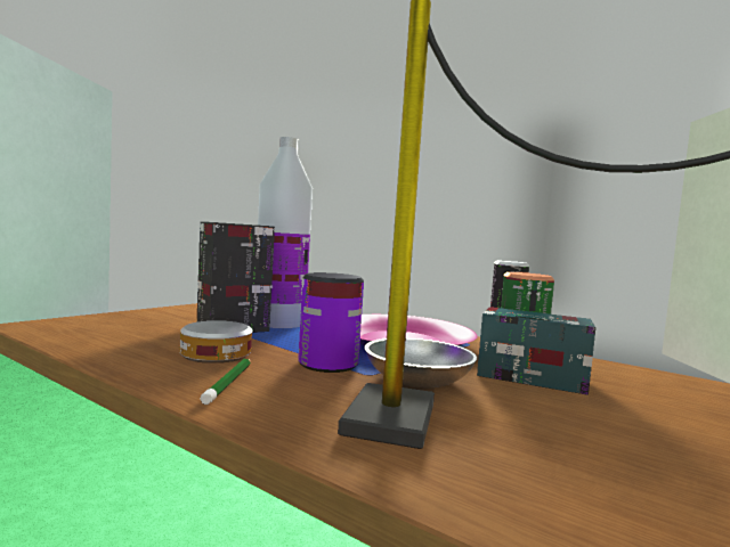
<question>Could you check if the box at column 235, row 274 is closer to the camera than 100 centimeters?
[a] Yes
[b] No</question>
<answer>[a]</answer>
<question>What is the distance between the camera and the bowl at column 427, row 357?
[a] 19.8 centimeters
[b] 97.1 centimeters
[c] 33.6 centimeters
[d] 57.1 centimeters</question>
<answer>[d]</answer>
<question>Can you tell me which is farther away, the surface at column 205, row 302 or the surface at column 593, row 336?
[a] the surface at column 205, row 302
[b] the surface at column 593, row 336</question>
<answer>[a]</answer>
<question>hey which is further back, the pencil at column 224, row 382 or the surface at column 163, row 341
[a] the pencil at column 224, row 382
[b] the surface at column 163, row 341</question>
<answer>[b]</answer>
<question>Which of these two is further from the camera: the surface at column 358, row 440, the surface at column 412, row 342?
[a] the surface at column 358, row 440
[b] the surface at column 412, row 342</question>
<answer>[b]</answer>
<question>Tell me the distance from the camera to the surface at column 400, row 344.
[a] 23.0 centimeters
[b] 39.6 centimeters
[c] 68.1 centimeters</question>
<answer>[b]</answer>
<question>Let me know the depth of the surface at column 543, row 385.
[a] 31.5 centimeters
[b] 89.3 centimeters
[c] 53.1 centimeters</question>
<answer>[c]</answer>
